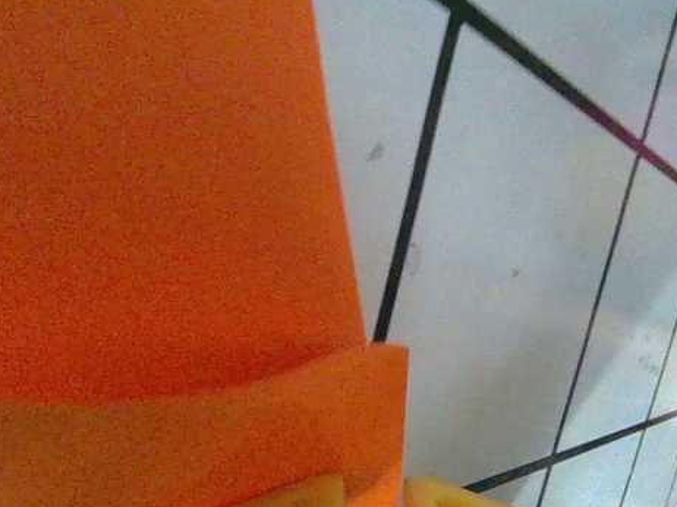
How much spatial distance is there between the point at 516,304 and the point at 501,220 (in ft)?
0.080

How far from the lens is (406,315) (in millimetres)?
109

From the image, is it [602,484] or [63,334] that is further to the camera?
[602,484]

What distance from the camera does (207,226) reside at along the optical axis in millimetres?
72

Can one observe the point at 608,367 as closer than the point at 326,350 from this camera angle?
No

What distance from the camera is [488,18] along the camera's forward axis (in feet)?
0.351

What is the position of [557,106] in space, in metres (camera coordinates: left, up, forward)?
(-0.050, 0.033, 0.132)

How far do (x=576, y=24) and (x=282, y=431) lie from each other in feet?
0.357

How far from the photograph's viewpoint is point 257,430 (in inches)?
3.18

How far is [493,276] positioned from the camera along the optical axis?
0.128 m

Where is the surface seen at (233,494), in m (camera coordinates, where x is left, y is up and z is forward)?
(0.014, -0.033, 0.078)

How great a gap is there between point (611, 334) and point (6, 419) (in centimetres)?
18.2

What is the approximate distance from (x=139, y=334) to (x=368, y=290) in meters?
0.042

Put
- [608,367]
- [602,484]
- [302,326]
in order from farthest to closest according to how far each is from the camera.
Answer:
[602,484] > [608,367] > [302,326]

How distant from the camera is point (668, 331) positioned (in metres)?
0.240

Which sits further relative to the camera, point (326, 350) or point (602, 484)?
point (602, 484)

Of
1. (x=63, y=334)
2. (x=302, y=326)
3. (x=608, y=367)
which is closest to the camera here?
(x=63, y=334)

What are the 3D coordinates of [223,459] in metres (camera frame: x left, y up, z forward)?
(0.016, -0.028, 0.077)

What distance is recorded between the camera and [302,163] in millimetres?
80

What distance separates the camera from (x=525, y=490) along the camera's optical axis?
16.9 centimetres

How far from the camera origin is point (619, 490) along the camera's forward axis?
0.801ft

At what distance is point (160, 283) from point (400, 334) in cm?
5.3
